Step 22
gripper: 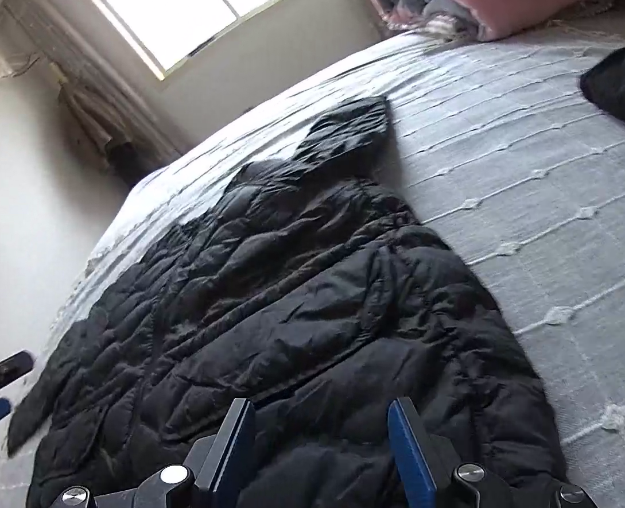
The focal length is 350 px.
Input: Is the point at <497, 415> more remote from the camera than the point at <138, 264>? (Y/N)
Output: N
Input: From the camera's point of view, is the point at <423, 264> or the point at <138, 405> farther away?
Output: The point at <138, 405> is more distant.
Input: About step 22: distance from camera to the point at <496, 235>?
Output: 9.3 in, roughly.
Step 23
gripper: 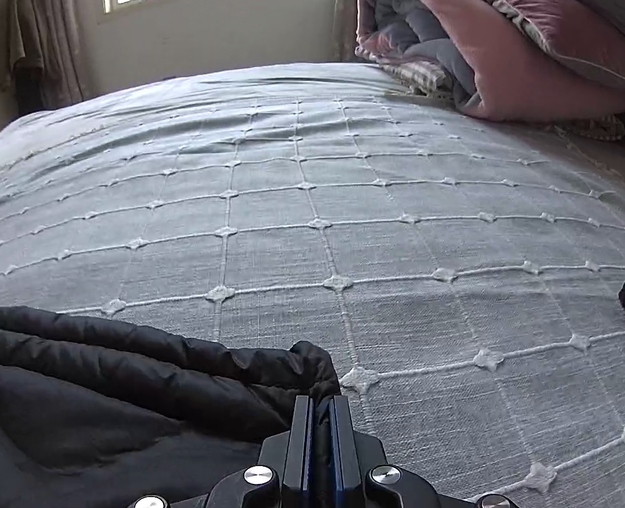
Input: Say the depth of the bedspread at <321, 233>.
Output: About 9.8 in from the camera.
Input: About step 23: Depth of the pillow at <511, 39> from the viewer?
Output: It's about 18.3 in away.
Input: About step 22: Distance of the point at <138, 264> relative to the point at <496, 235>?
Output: My estimate is 22.3 in.
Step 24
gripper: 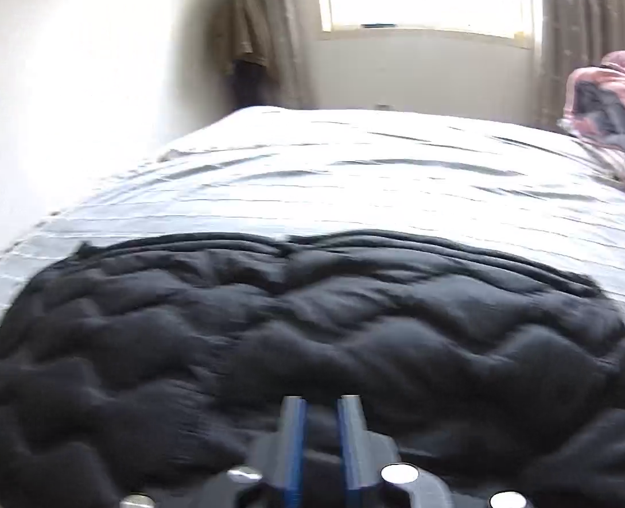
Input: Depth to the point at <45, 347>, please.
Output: About 10.6 in from the camera.
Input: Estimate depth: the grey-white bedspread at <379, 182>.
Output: Roughly 24.7 in.
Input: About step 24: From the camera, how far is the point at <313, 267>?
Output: About 13.7 in.
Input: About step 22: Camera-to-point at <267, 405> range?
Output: Roughly 7.4 in.
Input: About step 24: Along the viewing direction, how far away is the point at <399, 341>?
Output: The point at <399, 341> sits about 8.8 in away.
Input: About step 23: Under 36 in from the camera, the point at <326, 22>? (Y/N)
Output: N
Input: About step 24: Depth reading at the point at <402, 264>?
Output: It's roughly 12.8 in from the lens.
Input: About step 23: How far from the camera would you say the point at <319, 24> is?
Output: Depth: 70.2 in.
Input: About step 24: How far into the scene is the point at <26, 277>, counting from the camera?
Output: Estimated at 18.8 in.
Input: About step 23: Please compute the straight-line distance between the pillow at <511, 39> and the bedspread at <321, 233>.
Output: 21.2 in
